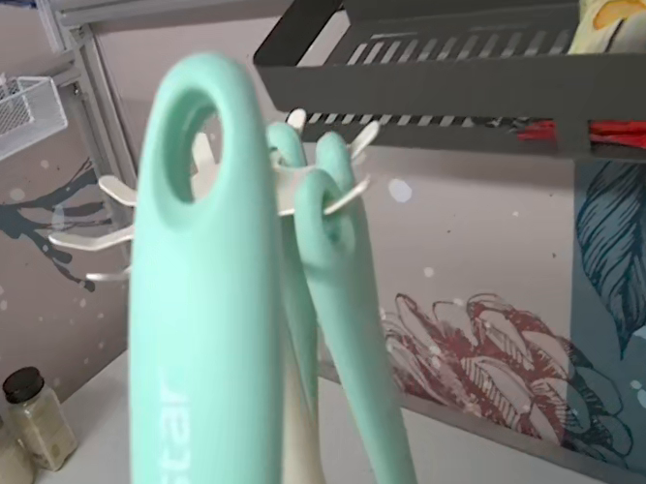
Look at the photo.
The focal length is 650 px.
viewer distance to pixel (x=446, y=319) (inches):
27.0
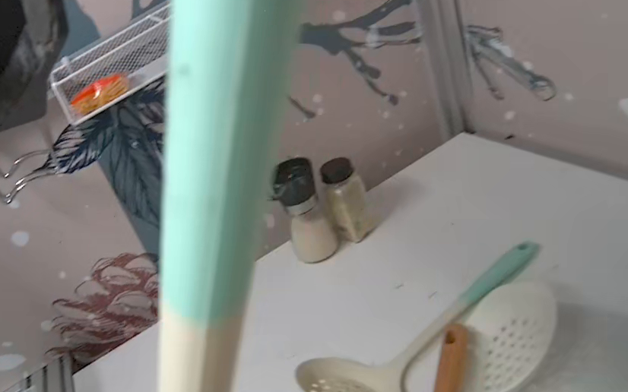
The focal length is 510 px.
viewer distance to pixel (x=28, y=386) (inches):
27.6
